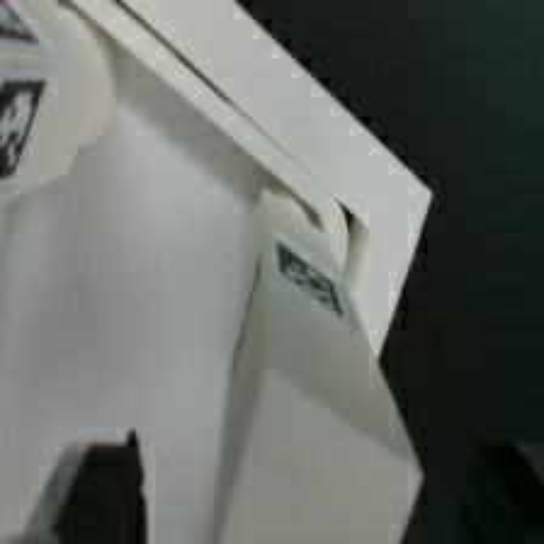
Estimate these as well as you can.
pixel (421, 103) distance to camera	19 cm.
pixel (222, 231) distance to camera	19 cm.
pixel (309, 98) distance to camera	16 cm.
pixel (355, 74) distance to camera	19 cm.
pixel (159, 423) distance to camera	20 cm.
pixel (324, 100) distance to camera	16 cm.
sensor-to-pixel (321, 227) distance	17 cm.
